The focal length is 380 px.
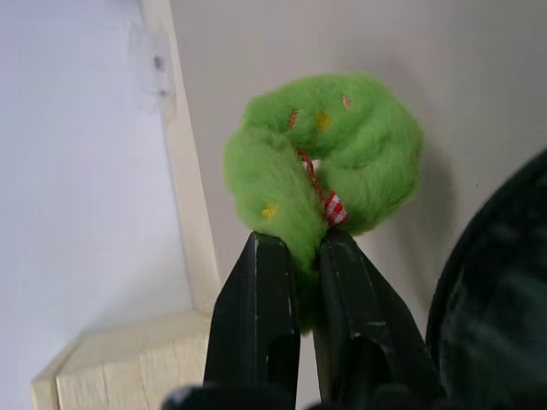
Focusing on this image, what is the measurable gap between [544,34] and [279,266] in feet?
0.292

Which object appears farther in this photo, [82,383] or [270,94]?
[82,383]

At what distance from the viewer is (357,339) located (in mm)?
63

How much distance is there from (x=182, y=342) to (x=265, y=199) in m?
0.356

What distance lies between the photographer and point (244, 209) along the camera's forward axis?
90 millimetres

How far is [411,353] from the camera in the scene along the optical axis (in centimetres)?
6.3

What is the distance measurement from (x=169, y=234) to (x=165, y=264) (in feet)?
0.171

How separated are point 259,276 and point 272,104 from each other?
0.048 meters

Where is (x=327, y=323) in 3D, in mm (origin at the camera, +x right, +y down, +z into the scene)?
(10, 23, 73)

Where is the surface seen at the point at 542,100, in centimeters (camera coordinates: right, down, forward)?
(6.5, -2.6, 9.2)

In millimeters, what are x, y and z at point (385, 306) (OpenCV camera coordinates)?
(20, 18, 69)

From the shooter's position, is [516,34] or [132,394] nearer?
[516,34]

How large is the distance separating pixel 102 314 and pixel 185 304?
13.3 centimetres

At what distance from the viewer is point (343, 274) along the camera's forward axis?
0.072 metres

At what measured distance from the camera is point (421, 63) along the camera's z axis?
0.120 metres

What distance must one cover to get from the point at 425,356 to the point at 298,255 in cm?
3.0

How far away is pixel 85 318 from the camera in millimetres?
574

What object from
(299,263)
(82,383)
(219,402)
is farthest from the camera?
(82,383)

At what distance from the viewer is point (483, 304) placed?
0.101 metres

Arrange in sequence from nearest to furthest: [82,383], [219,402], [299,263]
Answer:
[219,402] → [299,263] → [82,383]

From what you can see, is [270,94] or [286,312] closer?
[286,312]

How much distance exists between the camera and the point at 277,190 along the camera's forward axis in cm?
8.5

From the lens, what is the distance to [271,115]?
0.319 ft
